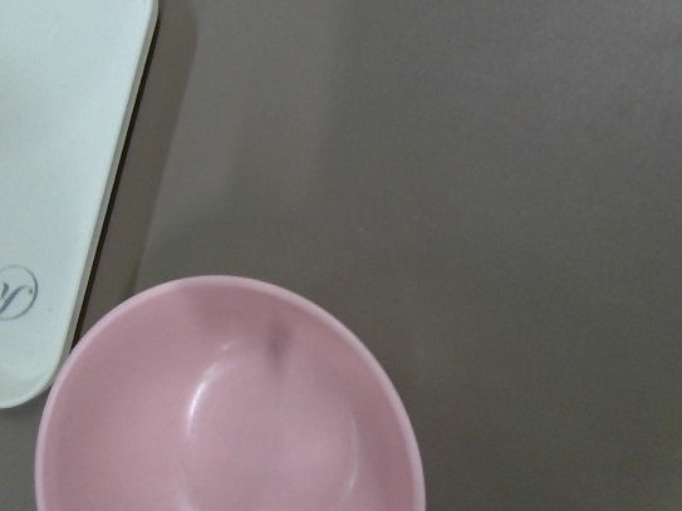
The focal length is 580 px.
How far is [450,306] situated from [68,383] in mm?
146

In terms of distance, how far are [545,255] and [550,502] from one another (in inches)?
3.67

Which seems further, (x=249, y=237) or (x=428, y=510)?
(x=249, y=237)

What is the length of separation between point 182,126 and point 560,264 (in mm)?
170

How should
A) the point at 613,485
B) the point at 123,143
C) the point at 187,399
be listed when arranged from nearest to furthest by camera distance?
1. the point at 613,485
2. the point at 187,399
3. the point at 123,143

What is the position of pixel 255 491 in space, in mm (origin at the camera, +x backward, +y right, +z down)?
(-233, -34, 95)

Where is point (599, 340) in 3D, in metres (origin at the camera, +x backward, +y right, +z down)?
(-0.216, 0.096, 0.032)

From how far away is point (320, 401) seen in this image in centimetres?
22.9

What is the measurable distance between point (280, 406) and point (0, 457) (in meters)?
0.149

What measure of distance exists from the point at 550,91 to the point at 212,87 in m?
0.142

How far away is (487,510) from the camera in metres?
0.223

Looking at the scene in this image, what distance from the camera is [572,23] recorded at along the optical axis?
224mm

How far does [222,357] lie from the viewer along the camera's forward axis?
9.33 inches

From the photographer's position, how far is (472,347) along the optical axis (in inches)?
8.92

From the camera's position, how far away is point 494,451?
0.223 metres

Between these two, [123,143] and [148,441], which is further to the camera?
[123,143]

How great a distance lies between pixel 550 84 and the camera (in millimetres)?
224

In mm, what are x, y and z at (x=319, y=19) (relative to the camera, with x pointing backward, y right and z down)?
(-247, -9, -101)

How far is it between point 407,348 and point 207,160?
11.9 centimetres

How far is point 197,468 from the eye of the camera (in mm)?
238

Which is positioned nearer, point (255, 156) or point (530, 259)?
point (530, 259)

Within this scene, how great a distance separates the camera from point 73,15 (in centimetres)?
27.3

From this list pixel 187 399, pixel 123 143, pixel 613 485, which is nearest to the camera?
pixel 613 485
